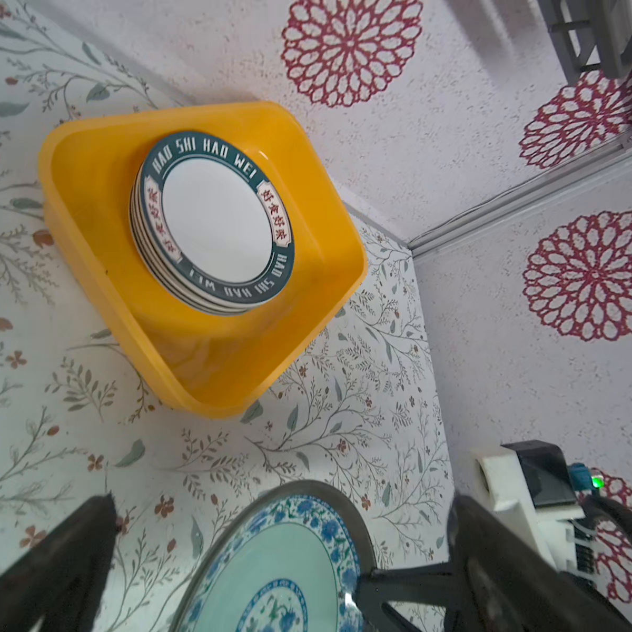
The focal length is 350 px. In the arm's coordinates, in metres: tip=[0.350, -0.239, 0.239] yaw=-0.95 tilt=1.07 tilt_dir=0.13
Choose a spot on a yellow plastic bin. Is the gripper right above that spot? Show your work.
Yellow plastic bin: at (89, 142)
Going straight down, the gripper lands at: (64, 496)
Offset right in the image ≈ -0.046 m, after correcting for the viewing angle (in raw pixels, the point is right of the landing spot)
Offset up in the image ≈ 0.242 m
Image right, in the arm's axes = (cos(yaw), sin(yaw)) = (cos(-0.95), sin(-0.95)) = (0.582, -0.813)
Image up, in the arm's axes = (-sin(yaw), cos(yaw)) = (0.813, 0.582)
Move = offset right * image right + offset up * image up = -0.046 * (0.582, -0.813) + 0.242 * (0.813, 0.582) = (0.170, 0.178) m
Goal = tip + move = (0.350, -0.239) + (0.170, 0.178) = (0.520, -0.061) m
Distance to move = sqrt(0.170^2 + 0.178^2) = 0.246 m
Lined up (within 0.02 m)? 0.246 >= 0.02, so no
